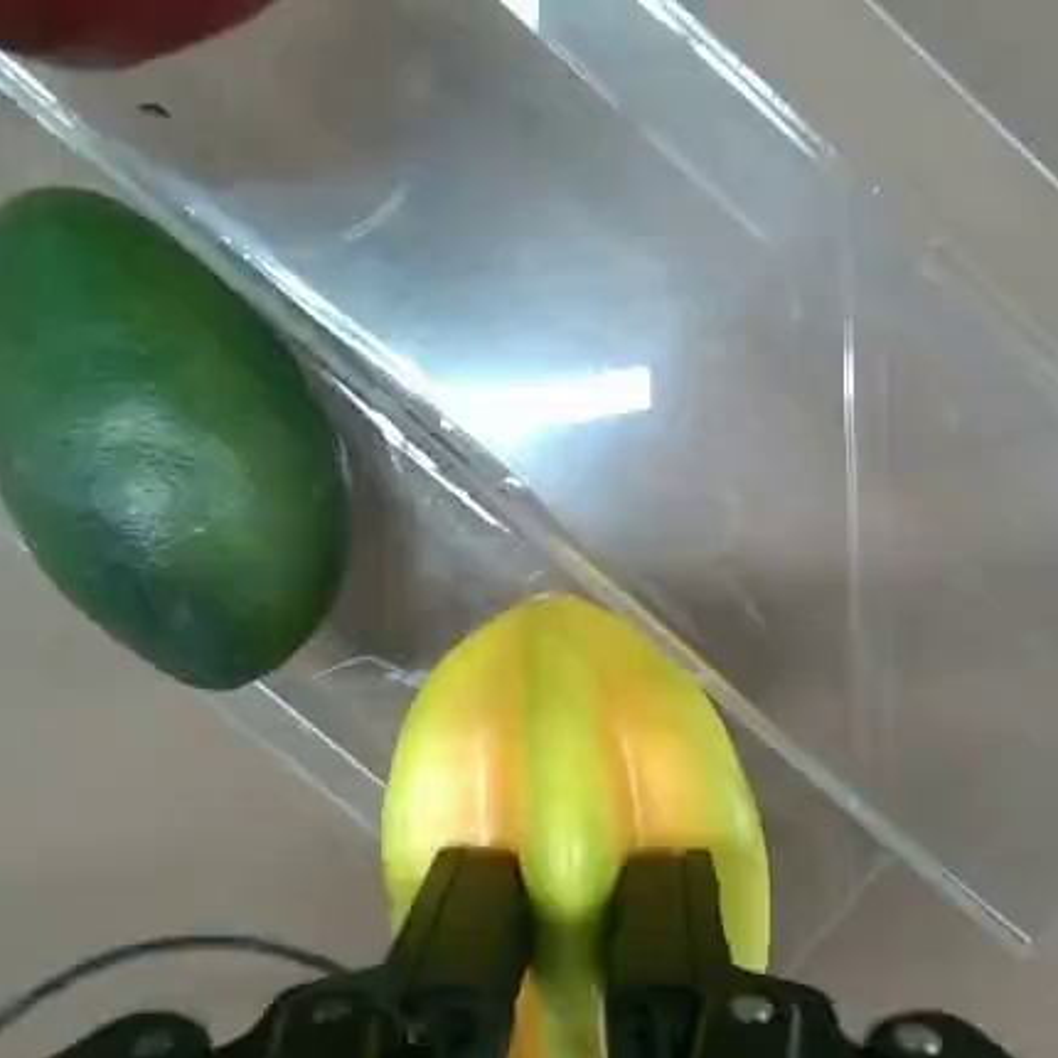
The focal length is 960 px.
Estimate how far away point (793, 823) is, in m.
0.254
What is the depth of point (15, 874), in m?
0.248
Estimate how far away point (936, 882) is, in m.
0.257
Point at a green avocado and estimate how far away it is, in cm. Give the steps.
Pixel: (166, 449)
Endpoints: (29, 548), (259, 318)
Apparent span = √((259 - 29)² + (548 - 318)²) = 325 px
Actual span ≈ 5.7 cm
Depth = focal length × actual span / apparent span = 960 × 5.7 / 325 = 16.8 cm
